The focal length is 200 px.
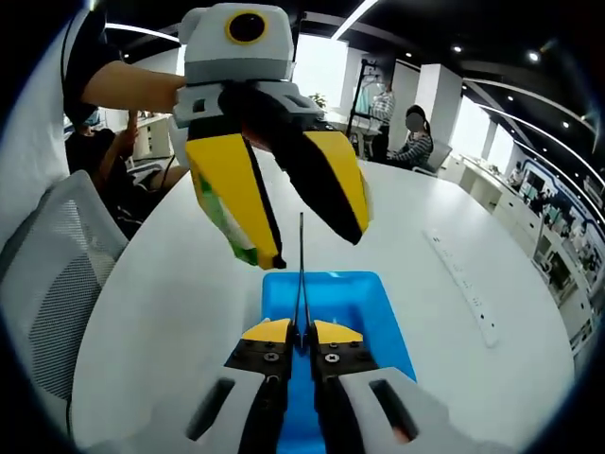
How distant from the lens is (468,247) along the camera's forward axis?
0.365m

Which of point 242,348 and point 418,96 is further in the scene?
point 418,96

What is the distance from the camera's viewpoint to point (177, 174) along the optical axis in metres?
0.707

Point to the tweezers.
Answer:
(301, 266)

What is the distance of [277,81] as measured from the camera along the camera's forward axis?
0.111 metres

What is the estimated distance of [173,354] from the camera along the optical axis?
142 millimetres

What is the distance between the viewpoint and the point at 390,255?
311 millimetres

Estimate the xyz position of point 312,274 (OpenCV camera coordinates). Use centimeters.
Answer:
(0.9, 4.3, 19.5)

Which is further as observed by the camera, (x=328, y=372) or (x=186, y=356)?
(x=186, y=356)

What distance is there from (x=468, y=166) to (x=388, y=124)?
52.87 inches

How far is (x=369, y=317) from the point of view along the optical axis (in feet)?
0.649

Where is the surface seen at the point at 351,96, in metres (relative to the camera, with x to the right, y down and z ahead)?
(0.993, -2.800, 3.419)

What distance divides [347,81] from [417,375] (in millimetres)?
4536

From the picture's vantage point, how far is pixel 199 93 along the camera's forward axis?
3.31 inches

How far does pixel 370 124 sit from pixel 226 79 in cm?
208.2

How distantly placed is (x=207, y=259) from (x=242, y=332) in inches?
4.65

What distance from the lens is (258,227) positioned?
6.2cm
